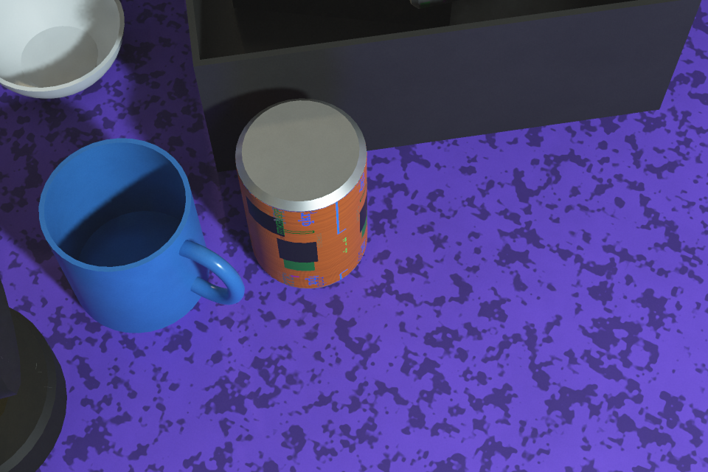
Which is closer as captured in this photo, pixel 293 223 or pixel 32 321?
pixel 293 223

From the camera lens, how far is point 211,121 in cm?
74.2

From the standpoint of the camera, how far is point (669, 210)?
779 millimetres

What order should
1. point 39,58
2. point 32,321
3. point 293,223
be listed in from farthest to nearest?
point 39,58, point 32,321, point 293,223

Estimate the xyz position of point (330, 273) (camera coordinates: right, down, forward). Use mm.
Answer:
(-14, 23, 739)

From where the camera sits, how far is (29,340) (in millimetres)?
706

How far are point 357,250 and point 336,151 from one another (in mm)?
88

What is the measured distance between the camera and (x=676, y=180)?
0.789m

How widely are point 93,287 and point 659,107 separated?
392 mm

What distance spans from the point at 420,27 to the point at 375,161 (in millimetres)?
112

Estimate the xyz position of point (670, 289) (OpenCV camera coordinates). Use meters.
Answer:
(0.198, 0.033, 0.753)

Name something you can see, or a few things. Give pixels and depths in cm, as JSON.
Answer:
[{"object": "mug", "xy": [125, 226], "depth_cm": 77.5}, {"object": "can", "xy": [304, 191], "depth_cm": 66.3}]

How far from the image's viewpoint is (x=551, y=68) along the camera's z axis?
0.749m

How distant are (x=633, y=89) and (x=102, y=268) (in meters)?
0.360

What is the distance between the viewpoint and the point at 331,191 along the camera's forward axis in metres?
0.663

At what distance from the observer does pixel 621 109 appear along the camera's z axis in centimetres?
80.6

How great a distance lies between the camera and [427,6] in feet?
2.523
